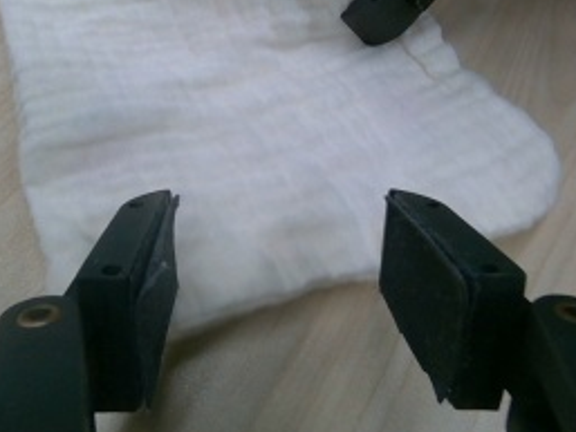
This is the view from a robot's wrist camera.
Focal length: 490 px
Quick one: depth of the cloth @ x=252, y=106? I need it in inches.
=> About 6 inches.
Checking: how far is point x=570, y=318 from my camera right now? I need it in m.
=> About 0.07 metres.
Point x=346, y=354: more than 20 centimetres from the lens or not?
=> Nope.
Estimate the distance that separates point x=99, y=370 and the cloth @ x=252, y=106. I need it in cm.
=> About 10 centimetres.
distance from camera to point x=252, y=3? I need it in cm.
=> About 16 centimetres.
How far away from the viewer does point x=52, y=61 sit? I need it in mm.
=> About 139 millimetres.
